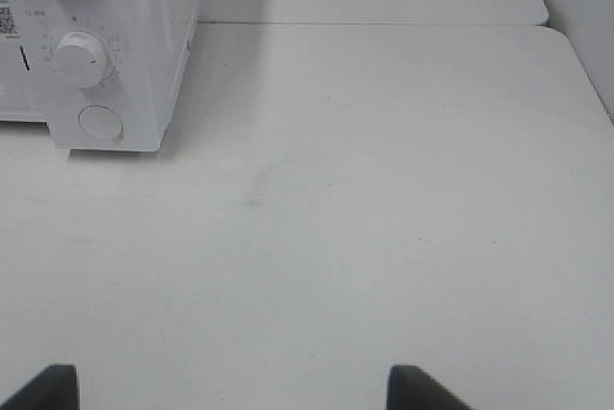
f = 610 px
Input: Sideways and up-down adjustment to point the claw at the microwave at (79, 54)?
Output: Left: 10.4 cm, then up: 4.3 cm
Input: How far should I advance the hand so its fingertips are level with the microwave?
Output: 36.5 cm
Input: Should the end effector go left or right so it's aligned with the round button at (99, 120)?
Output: Left
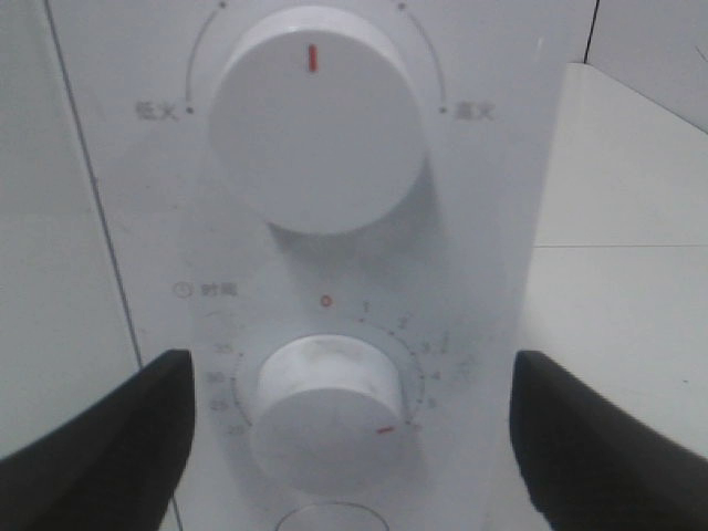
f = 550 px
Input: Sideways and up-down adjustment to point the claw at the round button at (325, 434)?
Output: Left: 0.7 cm, then down: 1.3 cm
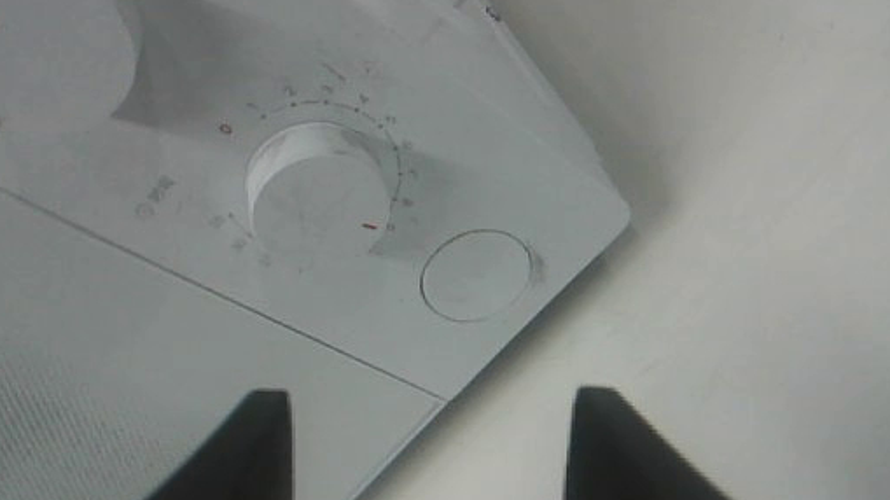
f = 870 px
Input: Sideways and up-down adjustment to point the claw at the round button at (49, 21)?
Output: Left: 7.8 cm, then up: 4.6 cm
